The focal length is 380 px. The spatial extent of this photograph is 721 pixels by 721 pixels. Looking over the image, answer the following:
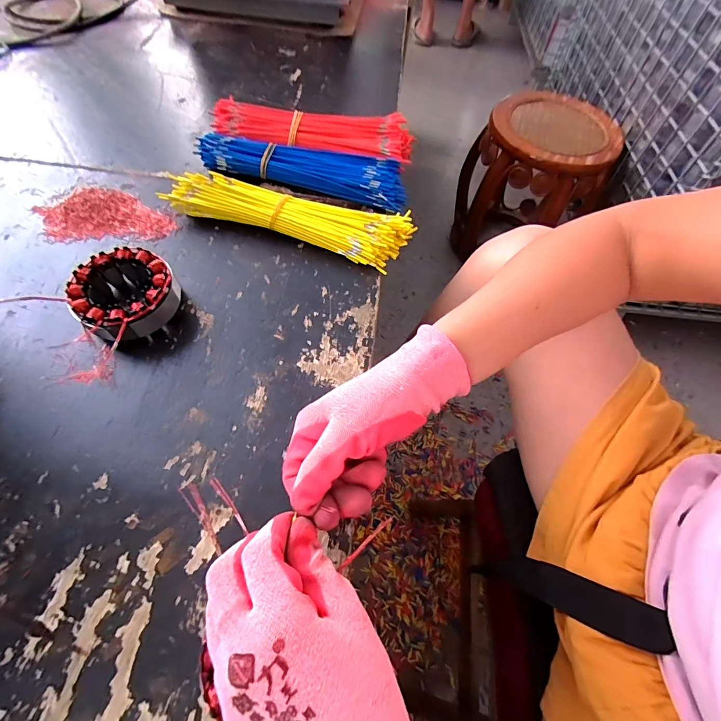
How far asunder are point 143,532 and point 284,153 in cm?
42.1

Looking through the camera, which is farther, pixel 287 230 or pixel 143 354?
pixel 287 230

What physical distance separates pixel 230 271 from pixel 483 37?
2.365m

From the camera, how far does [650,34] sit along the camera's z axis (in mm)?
833

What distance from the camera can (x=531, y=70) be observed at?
5.299 feet

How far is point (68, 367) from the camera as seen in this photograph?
0.332 m

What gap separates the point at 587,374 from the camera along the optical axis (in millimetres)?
392

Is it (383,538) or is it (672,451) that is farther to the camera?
(383,538)

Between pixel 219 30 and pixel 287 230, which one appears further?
pixel 219 30

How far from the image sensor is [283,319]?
0.367 metres

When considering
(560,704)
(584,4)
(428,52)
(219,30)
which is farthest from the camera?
(428,52)

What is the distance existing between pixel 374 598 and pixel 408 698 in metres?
0.154

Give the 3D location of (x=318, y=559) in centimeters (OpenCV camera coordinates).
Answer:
(-2.4, 11.3, 21.4)

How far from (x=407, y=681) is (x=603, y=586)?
54.1cm

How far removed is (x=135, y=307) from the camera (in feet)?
1.064

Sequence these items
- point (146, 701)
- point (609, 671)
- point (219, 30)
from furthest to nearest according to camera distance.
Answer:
point (219, 30) → point (609, 671) → point (146, 701)

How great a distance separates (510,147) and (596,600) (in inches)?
35.69

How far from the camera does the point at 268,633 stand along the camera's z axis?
6.52 inches

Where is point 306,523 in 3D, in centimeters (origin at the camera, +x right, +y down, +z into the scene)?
(-3.2, 9.7, 22.3)

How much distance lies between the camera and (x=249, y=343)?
0.353 meters

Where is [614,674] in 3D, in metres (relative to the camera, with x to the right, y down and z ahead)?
(0.185, 0.229, 0.274)

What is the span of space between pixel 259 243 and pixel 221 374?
0.164 m

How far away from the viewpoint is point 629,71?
2.988 ft
